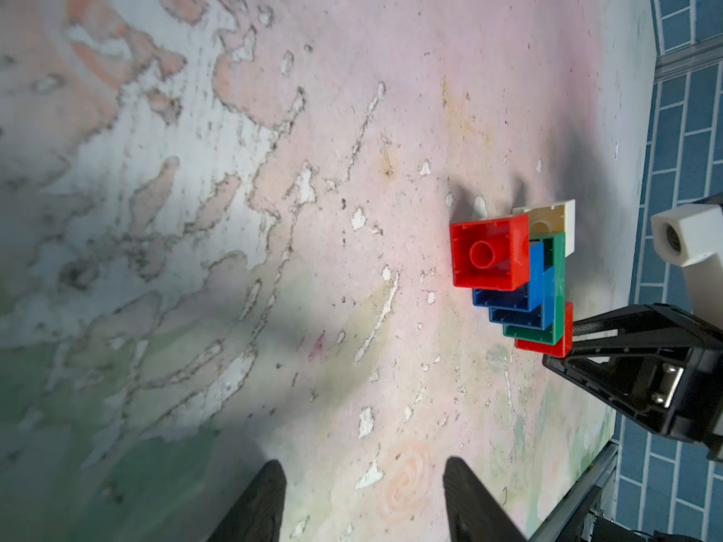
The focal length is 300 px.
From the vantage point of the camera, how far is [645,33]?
510mm

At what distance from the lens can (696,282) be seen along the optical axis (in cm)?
18.9

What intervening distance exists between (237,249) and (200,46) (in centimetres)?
4.8

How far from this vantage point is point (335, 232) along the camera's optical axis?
0.11 meters

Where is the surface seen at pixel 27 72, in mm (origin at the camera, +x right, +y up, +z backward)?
(-63, 35, -61)

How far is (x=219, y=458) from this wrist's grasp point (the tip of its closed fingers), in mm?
42

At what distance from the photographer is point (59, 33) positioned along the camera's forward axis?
0.06 metres

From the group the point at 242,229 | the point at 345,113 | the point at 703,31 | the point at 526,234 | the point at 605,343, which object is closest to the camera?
the point at 242,229

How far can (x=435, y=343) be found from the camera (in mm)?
152

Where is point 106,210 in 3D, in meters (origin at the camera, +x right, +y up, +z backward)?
(-0.056, 0.012, -0.068)

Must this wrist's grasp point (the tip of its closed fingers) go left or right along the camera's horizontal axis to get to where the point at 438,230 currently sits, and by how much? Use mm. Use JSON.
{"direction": "right", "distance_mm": 37}

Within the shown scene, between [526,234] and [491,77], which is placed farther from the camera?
[491,77]

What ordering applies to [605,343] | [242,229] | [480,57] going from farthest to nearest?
[605,343]
[480,57]
[242,229]

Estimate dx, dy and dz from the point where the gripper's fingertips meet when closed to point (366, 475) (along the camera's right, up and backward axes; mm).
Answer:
(1, -25, -32)

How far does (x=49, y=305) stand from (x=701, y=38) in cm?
98.6

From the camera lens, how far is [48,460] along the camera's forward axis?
2.43 inches

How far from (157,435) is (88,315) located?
3.2 centimetres

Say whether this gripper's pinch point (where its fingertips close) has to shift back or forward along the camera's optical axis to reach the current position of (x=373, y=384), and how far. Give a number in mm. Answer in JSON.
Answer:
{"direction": "forward", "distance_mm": 32}

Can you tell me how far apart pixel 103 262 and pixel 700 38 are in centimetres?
97.5

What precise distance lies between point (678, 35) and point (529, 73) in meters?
0.70

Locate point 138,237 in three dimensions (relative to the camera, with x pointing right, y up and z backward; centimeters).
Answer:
(-5.2, 0.7, -7.2)

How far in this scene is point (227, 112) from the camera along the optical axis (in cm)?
8.5

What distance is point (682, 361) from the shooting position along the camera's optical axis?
0.18 m

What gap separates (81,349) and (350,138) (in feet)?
0.31

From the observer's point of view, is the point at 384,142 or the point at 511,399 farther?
the point at 511,399

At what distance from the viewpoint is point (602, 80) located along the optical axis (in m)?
0.34

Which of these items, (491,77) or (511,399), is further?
(511,399)
